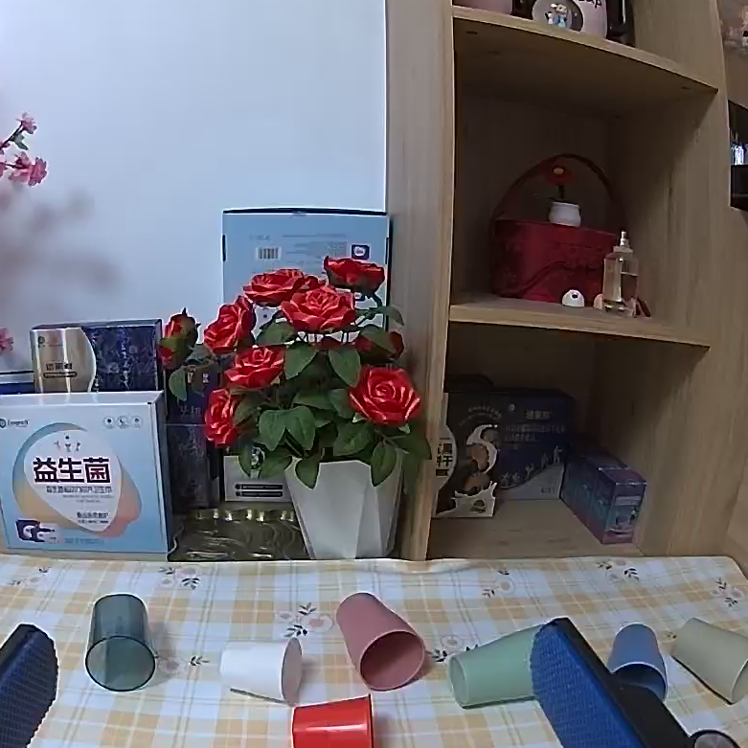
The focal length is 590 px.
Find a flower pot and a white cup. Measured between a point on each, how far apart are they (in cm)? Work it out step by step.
Flower pot: at (350, 513), depth ≈ 74.8 cm
White cup: at (264, 668), depth ≈ 51.4 cm
Gap across the image ≈ 15.6 cm
Depth gap = 74.8 - 51.4 = 23.4 cm
Straight-line distance = √(gap across the image² + depth gap²) = √(15.6² + 23.4²) = 28.1 cm
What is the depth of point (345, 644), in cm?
62.5
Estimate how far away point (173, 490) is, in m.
0.956
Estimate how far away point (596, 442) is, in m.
1.005
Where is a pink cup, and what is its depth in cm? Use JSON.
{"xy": [387, 651], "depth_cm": 58.7}
